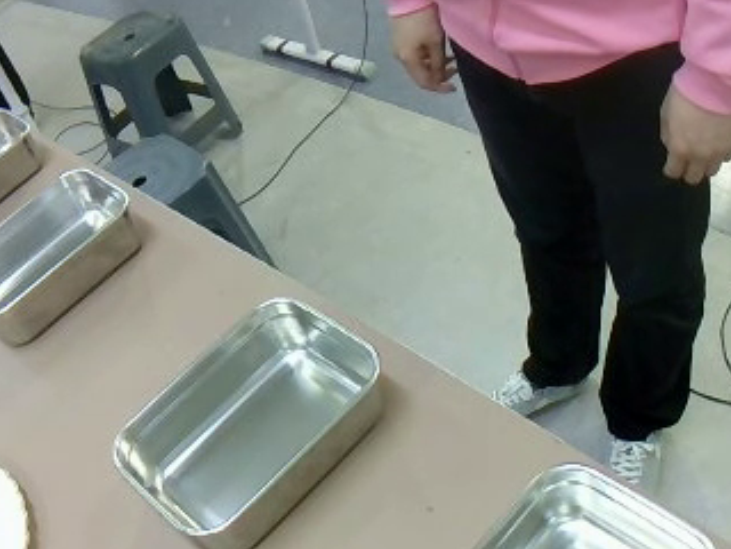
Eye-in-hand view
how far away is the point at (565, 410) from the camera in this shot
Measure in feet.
around 5.2 feet
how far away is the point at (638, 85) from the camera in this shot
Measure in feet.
around 2.8 feet
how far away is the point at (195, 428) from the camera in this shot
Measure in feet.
around 2.0 feet
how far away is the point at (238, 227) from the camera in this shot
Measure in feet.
around 6.0 feet
